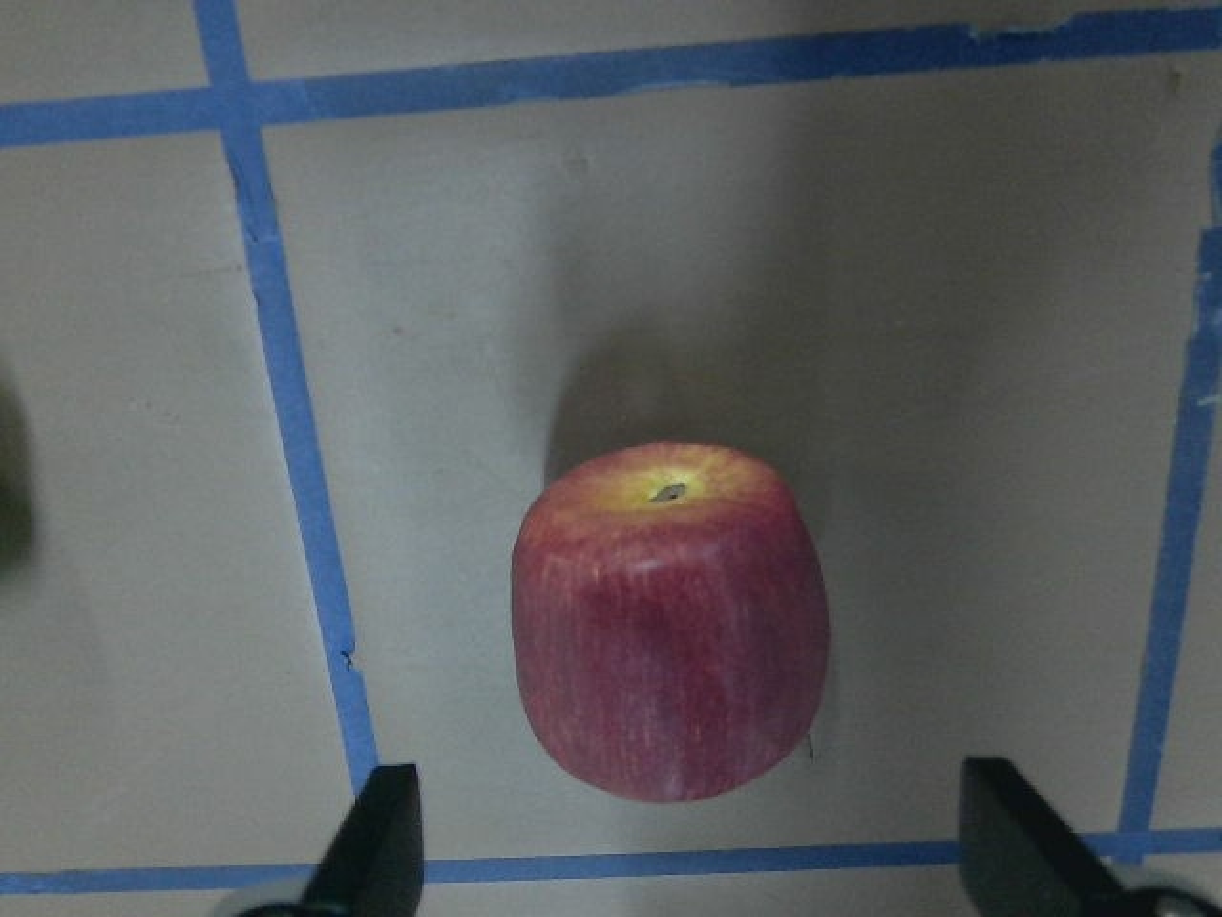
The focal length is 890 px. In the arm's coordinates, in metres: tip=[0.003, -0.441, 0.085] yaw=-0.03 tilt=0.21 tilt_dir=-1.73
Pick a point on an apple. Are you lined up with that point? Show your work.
Apple: at (673, 602)
Where the gripper would land: (679, 701)
Error right in the image ≈ -0.002 m
Error up in the image ≈ 0.021 m
Image right, in the arm's axes = (cos(yaw), sin(yaw)) = (cos(-0.03), sin(-0.03)) = (1.000, -0.030)
Image up, in the arm's axes = (-sin(yaw), cos(yaw)) = (0.030, 1.000)
Move = error right * image right + error up * image up = -0.002 * (1.000, -0.030) + 0.021 * (0.030, 1.000) = (-0.001, 0.021) m
New position = tip + move = (0.003, -0.441) + (-0.001, 0.021) = (0.002, -0.420) m
Length of the move = sqrt((-0.001)^2 + 0.021^2) = 0.021 m
Lined up (within 0.02 m)? 0.021 >= 0.02, so no
